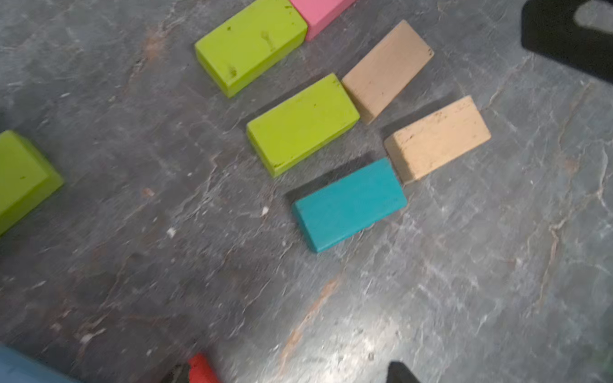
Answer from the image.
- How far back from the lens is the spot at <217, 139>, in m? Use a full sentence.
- Along the camera's viewing axis, the spot at <217, 139> is 0.177 metres out.
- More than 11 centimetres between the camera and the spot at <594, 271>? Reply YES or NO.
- YES.
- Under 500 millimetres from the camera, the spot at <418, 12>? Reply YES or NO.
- YES.
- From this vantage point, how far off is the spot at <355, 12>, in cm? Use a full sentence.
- The distance from the camera to the spot at <355, 12> is 21.3 centimetres.
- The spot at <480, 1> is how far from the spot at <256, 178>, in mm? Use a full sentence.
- Going straight from the spot at <256, 178> to the spot at <480, 1> covers 204 millimetres.
